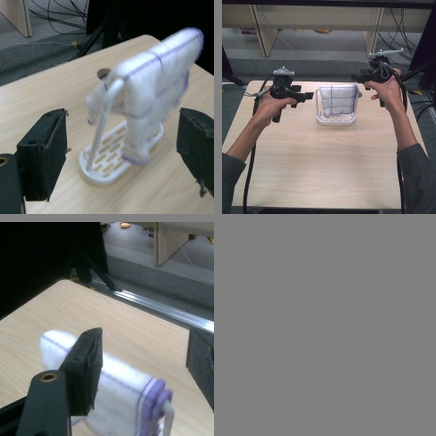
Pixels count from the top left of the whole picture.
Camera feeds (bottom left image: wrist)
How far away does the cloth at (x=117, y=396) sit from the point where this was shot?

Depth: 0.156 m.

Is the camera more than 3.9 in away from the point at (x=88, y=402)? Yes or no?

No

